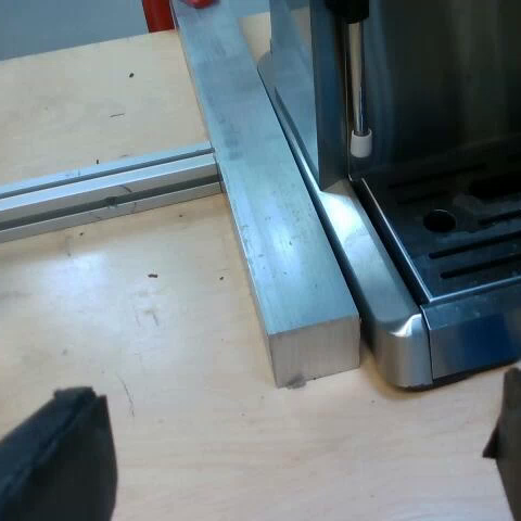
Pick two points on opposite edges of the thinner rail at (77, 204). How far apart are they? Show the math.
Real size ≈ 3.9 cm
Edge pixels: (70, 173), (82, 224)
Apparent size = √((82 − 70)² + (224 − 173)²) = 52 px
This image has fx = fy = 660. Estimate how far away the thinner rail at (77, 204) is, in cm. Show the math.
Depth = focal length × real size / apparent size = 660 × 3.9 / 52 = 49.5 cm
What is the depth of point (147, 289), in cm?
45.0
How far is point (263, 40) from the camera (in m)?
0.628
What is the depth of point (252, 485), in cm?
34.8
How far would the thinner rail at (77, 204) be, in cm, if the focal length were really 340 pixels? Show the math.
Depth = focal length × real size / apparent size = 340 × 3.9 / 52 = 25.5 cm
